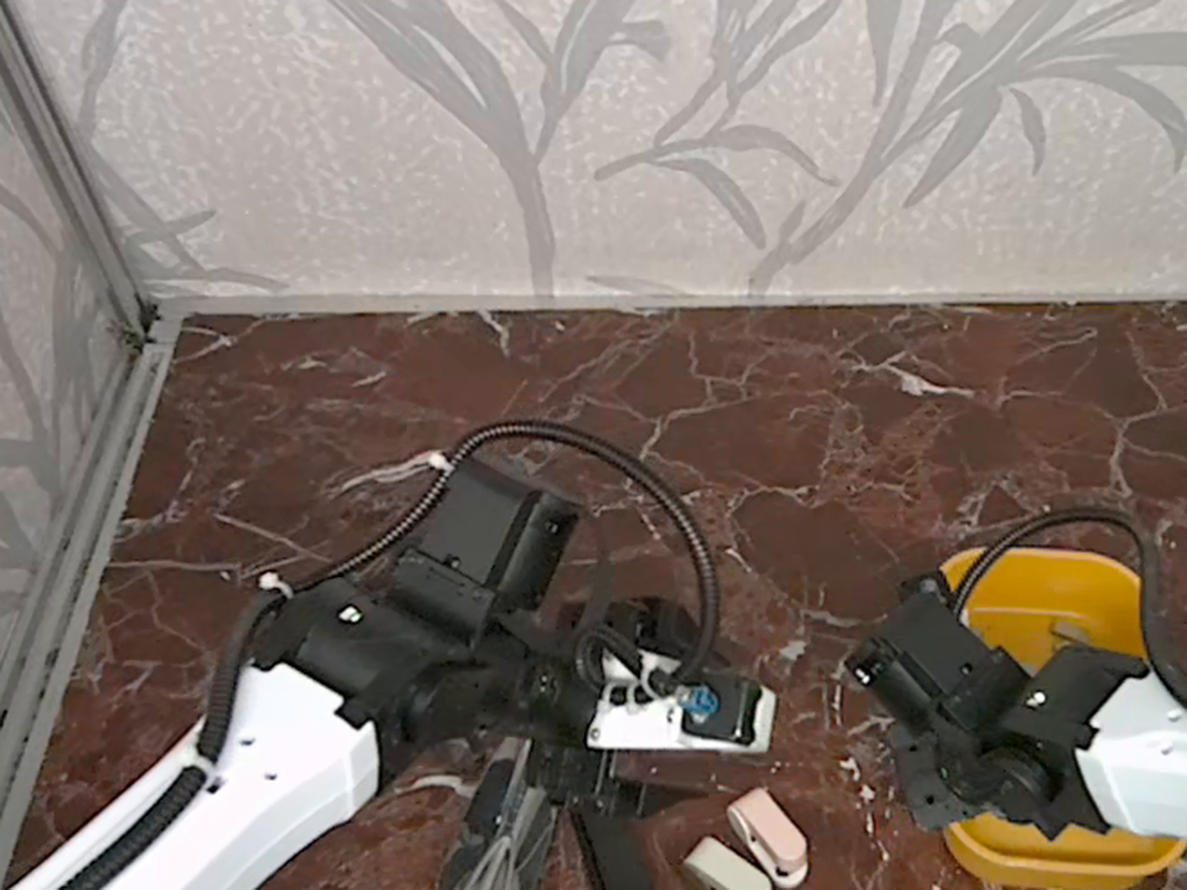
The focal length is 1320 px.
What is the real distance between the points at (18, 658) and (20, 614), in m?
0.045
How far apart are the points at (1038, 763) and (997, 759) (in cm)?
2.0
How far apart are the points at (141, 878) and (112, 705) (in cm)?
57.5
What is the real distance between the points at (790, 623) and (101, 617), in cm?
53.5
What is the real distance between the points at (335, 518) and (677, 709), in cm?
54.1
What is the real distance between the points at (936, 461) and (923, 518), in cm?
6.4
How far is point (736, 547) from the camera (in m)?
1.073
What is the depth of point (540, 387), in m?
1.176
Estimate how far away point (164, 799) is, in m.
0.487
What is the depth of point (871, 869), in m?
0.902
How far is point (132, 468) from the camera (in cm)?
112.9
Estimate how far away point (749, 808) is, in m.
0.902
